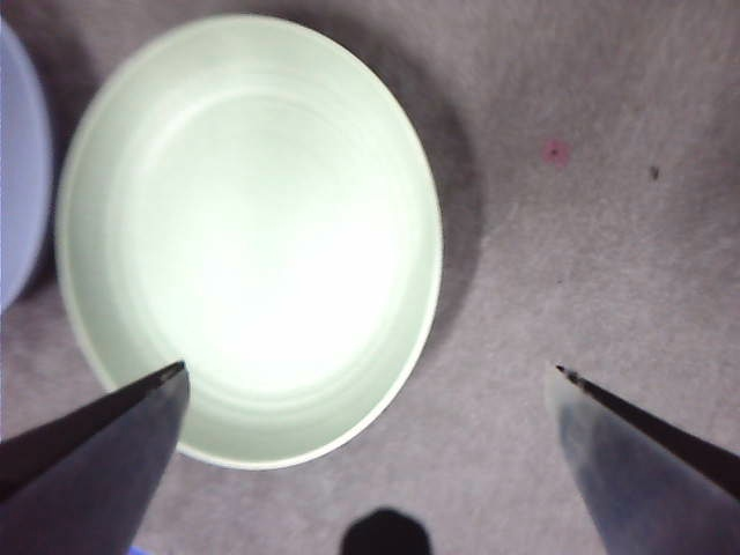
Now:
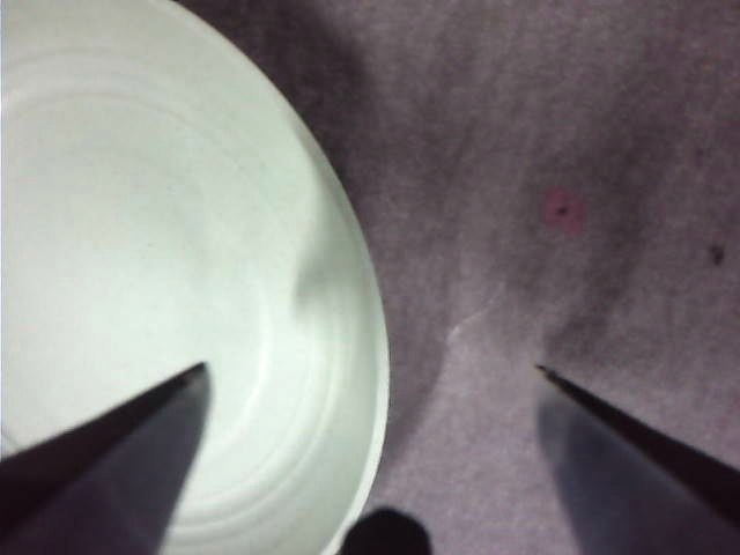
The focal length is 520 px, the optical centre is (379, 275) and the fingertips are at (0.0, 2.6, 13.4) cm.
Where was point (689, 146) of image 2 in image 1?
[631, 105]
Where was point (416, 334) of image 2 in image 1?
[460, 244]
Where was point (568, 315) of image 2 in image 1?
[560, 220]
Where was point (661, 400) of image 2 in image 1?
[628, 275]
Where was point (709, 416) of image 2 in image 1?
[661, 284]
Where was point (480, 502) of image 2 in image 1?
[505, 365]
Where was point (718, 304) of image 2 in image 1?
[659, 206]
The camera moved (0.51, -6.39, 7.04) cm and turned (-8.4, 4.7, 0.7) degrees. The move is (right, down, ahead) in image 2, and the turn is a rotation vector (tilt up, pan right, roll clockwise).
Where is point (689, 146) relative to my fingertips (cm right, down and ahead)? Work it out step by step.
Same point in image 1: (631, 105)
Lens distortion: small
Corrected for the turn = (631, 105) rotated by (8.4, -4.7, -0.7) degrees = (591, 21)
Parallax in y = 21 - 146 = -125 px
Pixels from centre = 21 - 275 = -254 px
Depth = (focal length * move down - pixels from centre * move ahead) / parallax = (520 * (-6.39) - (-254) * 7.04) / (-125) = (-3322.8 - (-1788.16)) / (-125) = -1534.64 / (-125) = 12.3 cm
Right of the camera = (x - centre x) * depth / focal length = (689 - 379) * 12.3 / 520 = 7.3 cm
Down from the camera = (y - centre y) * depth / focal length = (146 - 275) * 12.3 / 520 = -3.1 cm
Offset = (right, down, depth) - fingertips = (7.3, -3.1, 12.3) - (0.0, 2.6, 13.4) = (7.3, -5.7, -1.1) cm
Between the fingers? no
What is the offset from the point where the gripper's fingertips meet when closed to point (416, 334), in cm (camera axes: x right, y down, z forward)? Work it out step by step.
Same point in image 1: (460, 244)
Lens distortion: small
Corrected for the turn = (460, 244) rotated by (8.4, -4.7, -0.7) degrees = (417, 166)
Parallax in y = 166 - 334 = -168 px
Pixels from centre = 166 - 275 = -109 px
Depth = (focal length * move down - pixels from centre * move ahead) / parallax = (520 * (-6.39) - (-109) * 7.04) / (-168) = (-3322.8 - (-767.36)) / (-168) = -2555.44 / (-168) = 15.2 cm
Right of the camera = (x - centre x) * depth / focal length = (416 - 379) * 15.2 / 520 = 1.1 cm
Down from the camera = (y - centre y) * depth / focal length = (334 - 275) * 15.2 / 520 = 1.7 cm
Offset = (right, down, depth) - fingertips = (1.1, 1.7, 15.2) - (0.0, 2.6, 13.4) = (1.1, -0.9, 1.8) cm
Between the fingers? no
